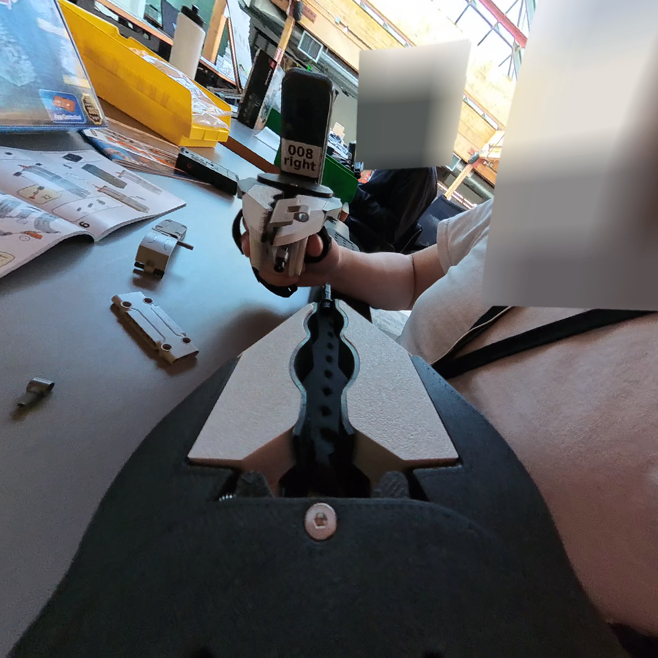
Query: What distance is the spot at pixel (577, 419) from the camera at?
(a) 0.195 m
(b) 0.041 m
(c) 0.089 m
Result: a
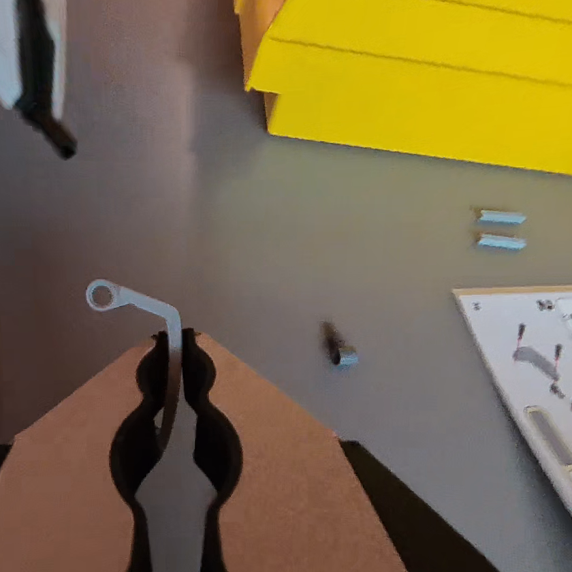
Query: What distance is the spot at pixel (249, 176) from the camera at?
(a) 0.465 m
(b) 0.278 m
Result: b
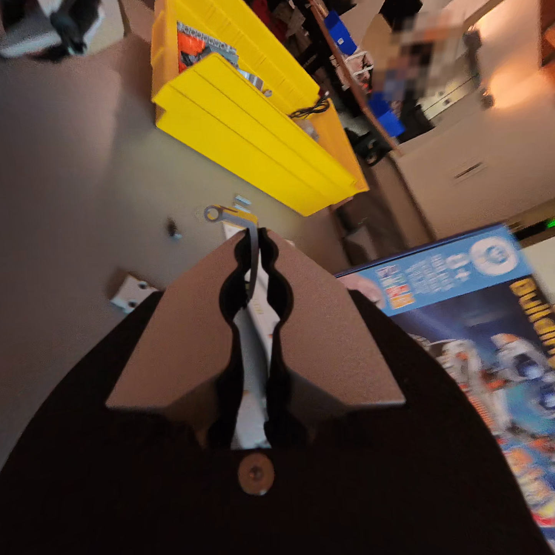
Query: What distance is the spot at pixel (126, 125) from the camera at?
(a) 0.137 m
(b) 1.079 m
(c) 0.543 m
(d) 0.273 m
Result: d
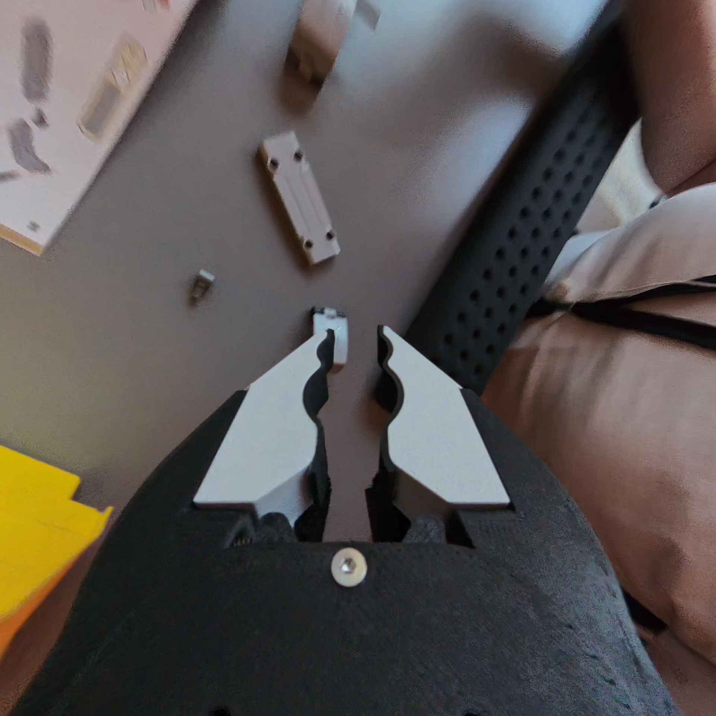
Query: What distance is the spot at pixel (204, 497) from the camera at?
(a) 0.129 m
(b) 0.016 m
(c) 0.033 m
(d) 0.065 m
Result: d
